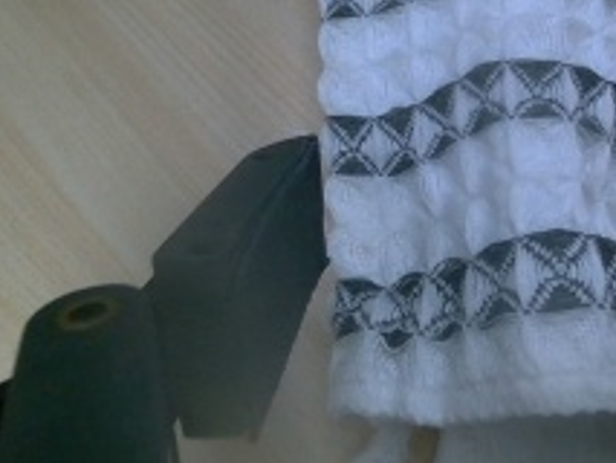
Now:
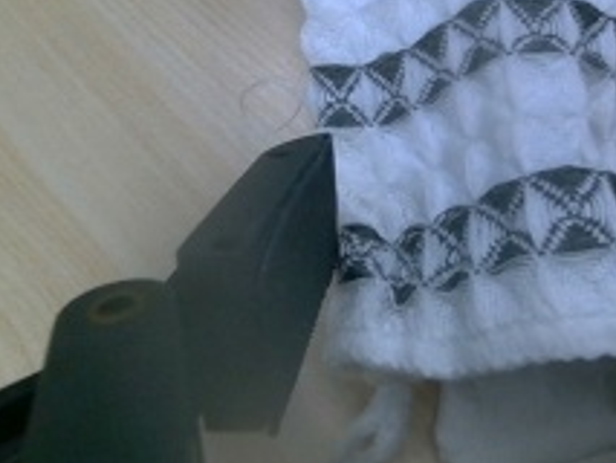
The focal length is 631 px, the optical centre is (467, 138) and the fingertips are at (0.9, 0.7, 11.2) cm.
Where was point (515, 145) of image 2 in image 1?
[511, 207]
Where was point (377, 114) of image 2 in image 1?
[387, 164]
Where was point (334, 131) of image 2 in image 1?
[344, 177]
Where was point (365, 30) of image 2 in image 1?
[379, 83]
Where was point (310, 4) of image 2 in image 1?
[328, 56]
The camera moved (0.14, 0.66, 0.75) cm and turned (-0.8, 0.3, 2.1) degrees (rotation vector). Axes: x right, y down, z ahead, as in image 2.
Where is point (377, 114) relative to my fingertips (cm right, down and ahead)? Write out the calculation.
Match in image 1: (387, 164)
Lens distortion: small
Corrected for the turn = (387, 164) rotated by (0.8, -0.3, -2.1) degrees = (385, 158)
Parallax in y = 158 - 114 = 44 px
Pixels from centre = 158 - 138 = 20 px
Depth = (focal length * move down - pixels from centre * move ahead) / parallax = (631 * 0.66 - 20 * 0.75) / 44 = (416.46 - 15) / 44 = 401.46 / 44 = 9.1 cm
Right of the camera = (x - centre x) * depth / focal length = (377 - 467) * 9.1 / 631 = -1.3 cm
Down from the camera = (y - centre y) * depth / focal length = (114 - 138) * 9.1 / 631 = -0.3 cm
Offset = (right, down, depth) - fingertips = (-1.3, -0.3, 9.1) - (0.9, 0.7, 11.2) = (-2.2, -1.0, -2.1) cm
Between the fingers? maybe
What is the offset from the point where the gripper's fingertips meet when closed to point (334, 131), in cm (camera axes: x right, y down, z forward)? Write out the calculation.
Match in image 1: (344, 177)
Lens distortion: small
Corrected for the turn = (344, 177) rotated by (0.8, -0.3, -2.1) degrees = (342, 173)
Parallax in y = 173 - 131 = 42 px
Pixels from centre = 173 - 138 = 35 px
Depth = (focal length * move down - pixels from centre * move ahead) / parallax = (631 * 0.66 - 35 * 0.75) / 42 = (416.46 - 26.25) / 42 = 390.21 / 42 = 9.3 cm
Right of the camera = (x - centre x) * depth / focal length = (334 - 467) * 9.3 / 631 = -2.0 cm
Down from the camera = (y - centre y) * depth / focal length = (131 - 138) * 9.3 / 631 = -0.1 cm
Offset = (right, down, depth) - fingertips = (-2.0, -0.1, 9.3) - (0.9, 0.7, 11.2) = (-2.9, -0.8, -1.9) cm
Between the fingers? maybe
